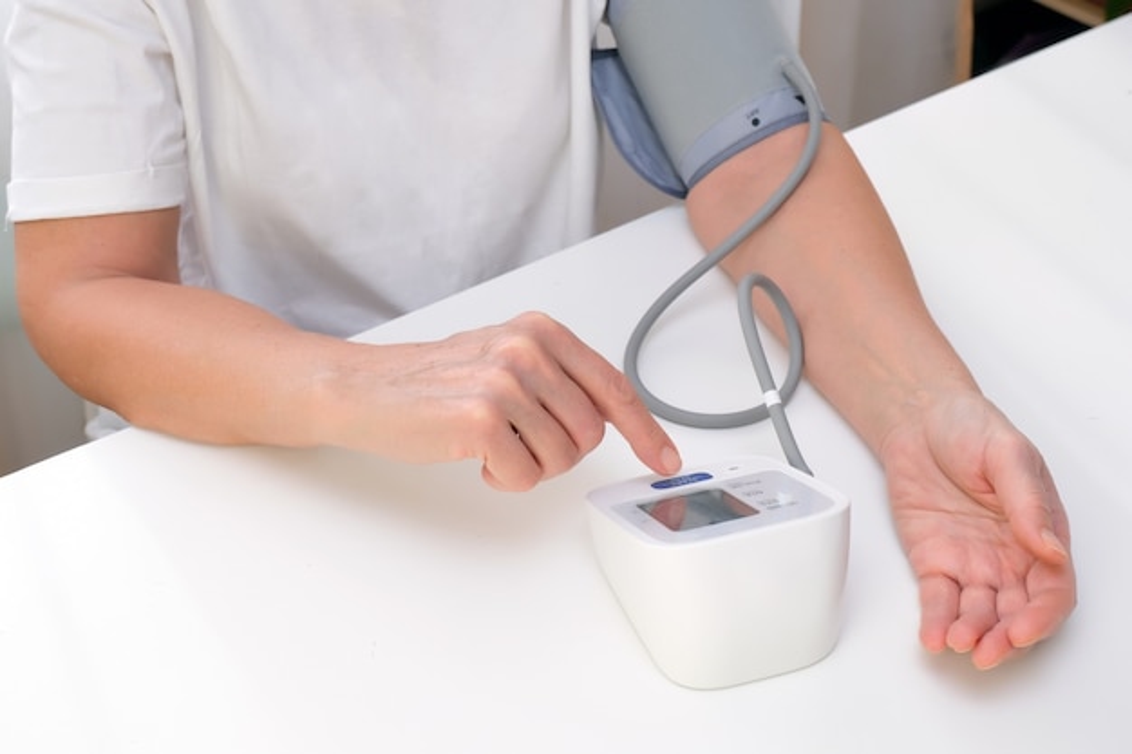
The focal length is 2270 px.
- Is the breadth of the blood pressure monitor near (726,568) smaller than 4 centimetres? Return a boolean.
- False
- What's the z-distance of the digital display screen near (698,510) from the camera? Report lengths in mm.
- Approx. 995 millimetres
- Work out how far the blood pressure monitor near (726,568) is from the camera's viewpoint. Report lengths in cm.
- Approx. 95.5 centimetres
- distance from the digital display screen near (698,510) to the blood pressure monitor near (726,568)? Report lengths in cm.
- Approx. 4.6 centimetres
